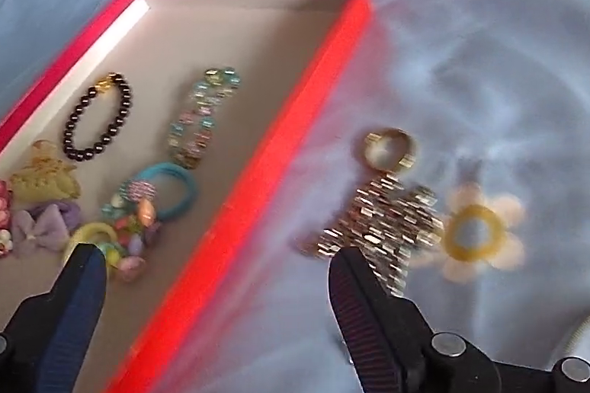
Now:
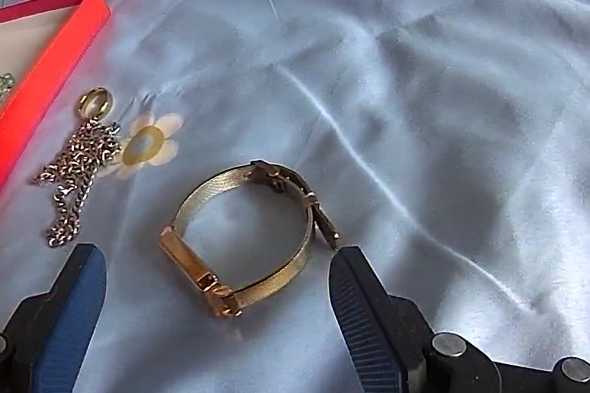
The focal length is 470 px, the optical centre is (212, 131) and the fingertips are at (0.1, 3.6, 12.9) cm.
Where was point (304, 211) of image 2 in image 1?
out of view
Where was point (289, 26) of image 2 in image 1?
out of view
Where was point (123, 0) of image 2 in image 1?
[392, 3]
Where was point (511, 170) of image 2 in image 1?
out of view
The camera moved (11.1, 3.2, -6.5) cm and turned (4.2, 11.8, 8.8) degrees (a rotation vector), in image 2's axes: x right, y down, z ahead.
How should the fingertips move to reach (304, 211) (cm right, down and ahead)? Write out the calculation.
In image 1: out of view, so can't triangulate
Depth by eye ≈ 16.7 cm
Right of the camera = (x − centre x) × depth / focal length = (304 − 212) × 16.7 / 470 = 3.3 cm
Down from the camera = (y − centre y) × depth / focal length = (211 − 131) × 16.7 / 470 = 2.8 cm
Offset = (right, down, depth) − fingertips = (3.3, 2.8, 16.7) − (0.1, 3.6, 12.9) = (3.2, -0.8, 3.8) cm
Is that point where the fingertips would close? no
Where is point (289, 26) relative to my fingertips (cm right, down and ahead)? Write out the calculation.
In image 1: out of view, so can't triangulate
Depth by eye ≈ 25.2 cm
Right of the camera ≈ 4.2 cm
Down from the camera ≈ -5.8 cm
Offset = (right, down, depth) − fingertips = (4.2, -5.8, 25.2) − (0.1, 3.6, 12.9) = (4.1, -9.4, 12.3) cm
Is that point where the fingertips would close? no
